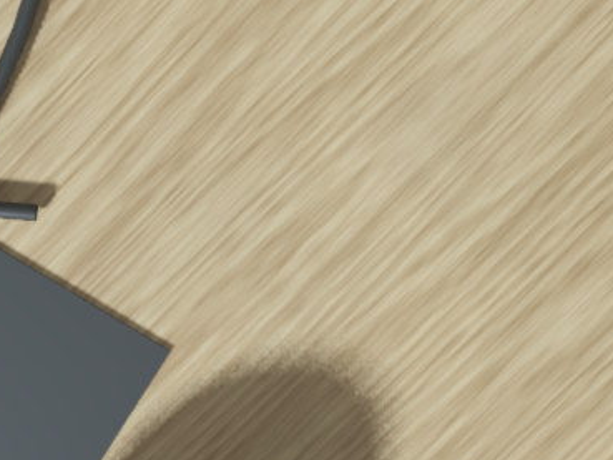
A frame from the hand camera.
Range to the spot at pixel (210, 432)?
about 24.1 cm
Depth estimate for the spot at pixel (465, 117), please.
about 23.7 cm
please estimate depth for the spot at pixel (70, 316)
about 23.1 cm
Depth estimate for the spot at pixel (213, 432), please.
about 24.1 cm
